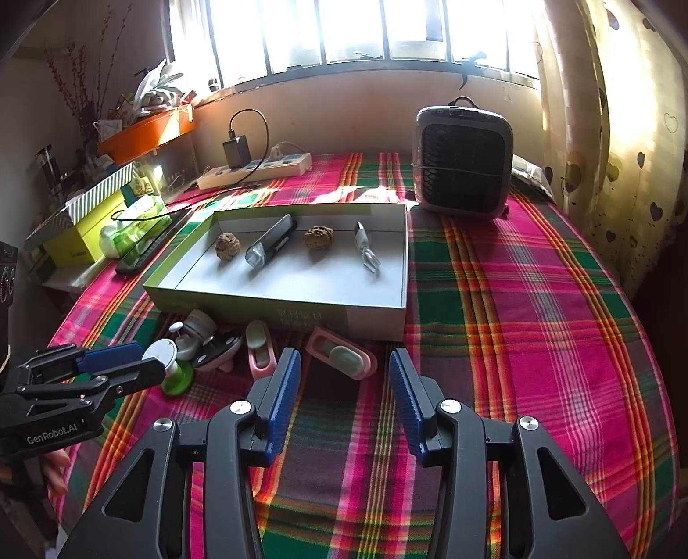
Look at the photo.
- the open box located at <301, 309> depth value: 18 cm
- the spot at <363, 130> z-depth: 55 cm
